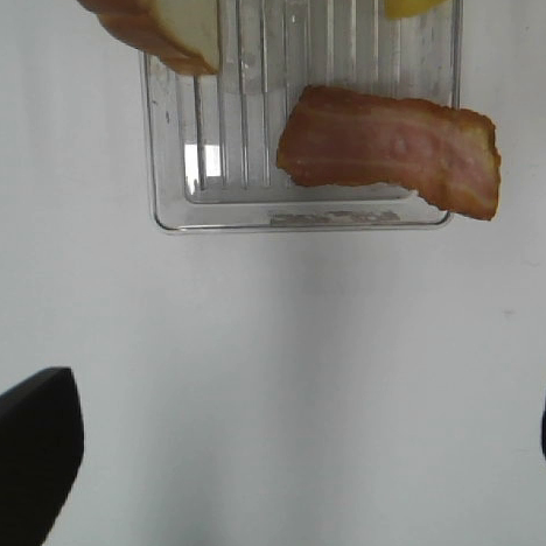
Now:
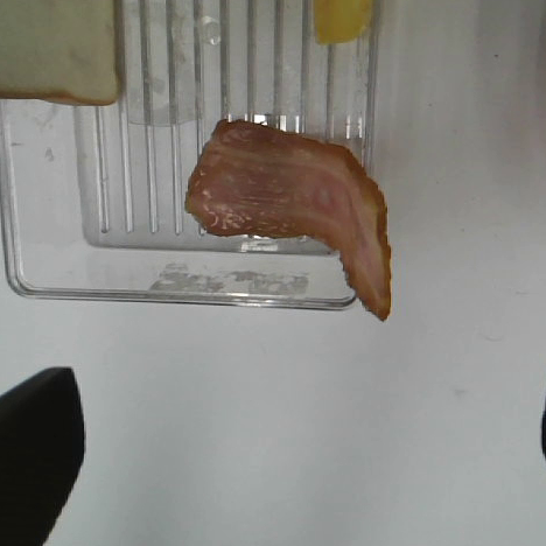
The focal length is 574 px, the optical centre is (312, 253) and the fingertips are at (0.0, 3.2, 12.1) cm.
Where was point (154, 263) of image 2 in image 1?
[254, 210]
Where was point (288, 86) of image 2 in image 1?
[362, 57]
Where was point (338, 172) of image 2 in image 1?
[416, 120]
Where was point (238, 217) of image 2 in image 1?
[324, 168]
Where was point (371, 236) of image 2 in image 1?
[476, 153]
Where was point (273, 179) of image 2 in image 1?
[354, 134]
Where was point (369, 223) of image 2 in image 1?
[472, 145]
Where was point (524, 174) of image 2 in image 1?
out of view
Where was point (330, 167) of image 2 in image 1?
[407, 118]
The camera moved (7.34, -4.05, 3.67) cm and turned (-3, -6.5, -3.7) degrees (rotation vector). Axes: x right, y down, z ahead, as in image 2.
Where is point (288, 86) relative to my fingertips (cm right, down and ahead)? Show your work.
Match in image 1: (362, 57)
Lens distortion: small
Without the rotation = (362, 57) rotated by (3, 6.5, 3.7) degrees = (444, 25)
Disparity in x = 444 - 288 = 156 px
Pixels from centre = 444 - 312 = 132 px
Depth = (focal length * move right - pixels from centre * move ahead) / disparity = (574 * 7.34 - 132 * 3.67) / 156 = (4213.16 - 484.44) / 156 = 3728.72 / 156 = 23.9 cm
Right of the camera = (x - centre x) * depth / focal length = (288 - 312) * 23.9 / 574 = -1.0 cm
Down from the camera = (y - centre y) * depth / focal length = (86 - 253) * 23.9 / 574 = -7.0 cm
From the fingertips = (right, down, depth) - fingertips = (-1.0, -7.0, 23.9) - (0.0, 3.2, 12.1) = (-1.0, -10.2, 11.8) cm
Between the fingers? no
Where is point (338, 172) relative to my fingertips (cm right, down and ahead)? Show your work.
Match in image 1: (416, 120)
Lens distortion: small
Without the rotation = (416, 120) rotated by (3, 6.5, 3.7) degrees = (497, 93)
Disparity in x = 497 - 338 = 159 px
Pixels from centre = 497 - 312 = 185 px
Depth = (focal length * move right - pixels from centre * move ahead) / disparity = (574 * 7.34 - 185 * 3.67) / 159 = (4213.16 - 678.95) / 159 = 3534.21 / 159 = 22.2 cm
Right of the camera = (x - centre x) * depth / focal length = (338 - 312) * 22.2 / 574 = 1.0 cm
Down from the camera = (y - centre y) * depth / focal length = (172 - 253) * 22.2 / 574 = -3.1 cm
From the fingertips = (right, down, depth) - fingertips = (1.0, -3.1, 22.2) - (0.0, 3.2, 12.1) = (1.0, -6.3, 10.1) cm
Between the fingers? no
